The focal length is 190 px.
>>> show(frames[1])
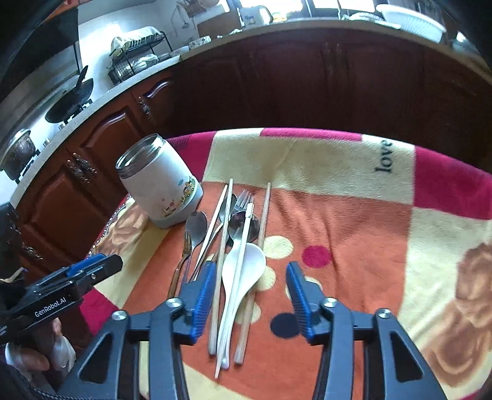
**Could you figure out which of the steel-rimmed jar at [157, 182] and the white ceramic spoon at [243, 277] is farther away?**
steel-rimmed jar

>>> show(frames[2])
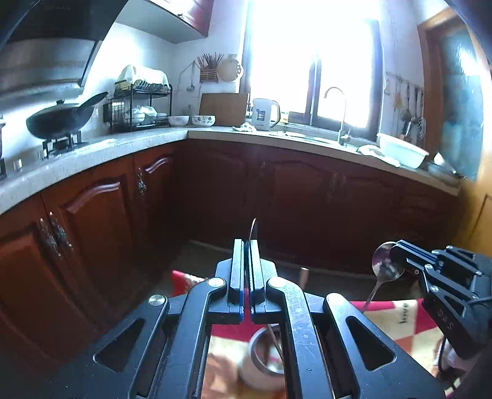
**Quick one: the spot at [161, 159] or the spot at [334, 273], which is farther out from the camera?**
spot at [334, 273]

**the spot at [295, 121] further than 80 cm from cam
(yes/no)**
Yes

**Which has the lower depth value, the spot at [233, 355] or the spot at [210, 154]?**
spot at [233, 355]

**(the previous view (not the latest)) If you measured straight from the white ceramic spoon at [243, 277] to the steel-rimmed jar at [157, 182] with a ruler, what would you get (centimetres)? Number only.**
16.8

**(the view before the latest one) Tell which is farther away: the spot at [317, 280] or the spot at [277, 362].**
spot at [317, 280]

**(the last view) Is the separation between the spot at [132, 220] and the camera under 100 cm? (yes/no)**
Yes

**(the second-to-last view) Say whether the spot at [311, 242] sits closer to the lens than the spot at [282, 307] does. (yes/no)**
No

